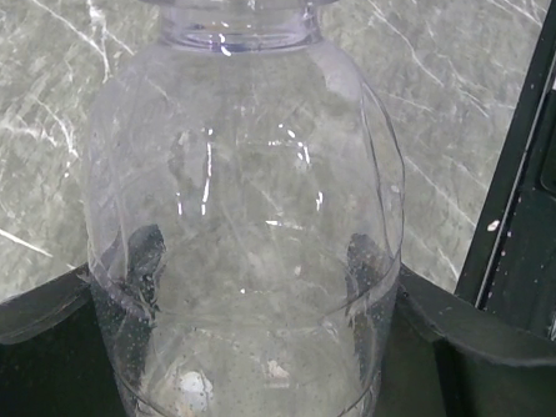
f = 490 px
What distance separates point <446, 357> from the camera, in millimetres? Number only. 64
How far is point <384, 115> away from point <446, 357>, in millimetres? Number only. 433
Give me the depth of point <470, 322>. Use millimetres. Number only. 81
